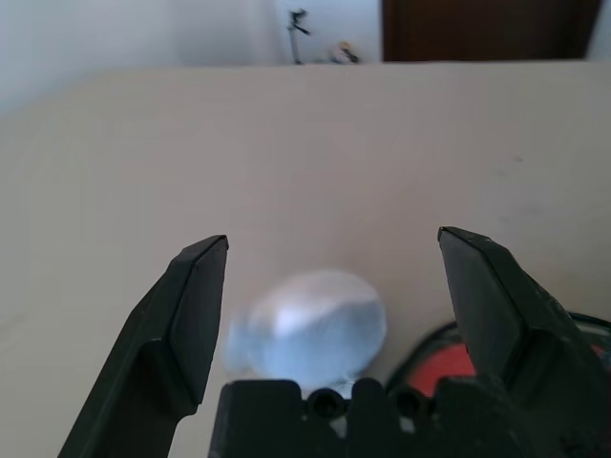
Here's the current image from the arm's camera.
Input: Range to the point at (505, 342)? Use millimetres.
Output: Approx. 79 millimeters.
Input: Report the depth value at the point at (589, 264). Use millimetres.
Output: Approx. 291 millimeters.
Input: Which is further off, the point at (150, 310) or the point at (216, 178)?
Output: The point at (216, 178).
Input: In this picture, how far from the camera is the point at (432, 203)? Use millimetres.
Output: Approx. 367 millimeters.
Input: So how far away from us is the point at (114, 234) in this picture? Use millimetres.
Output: Approx. 388 millimeters.
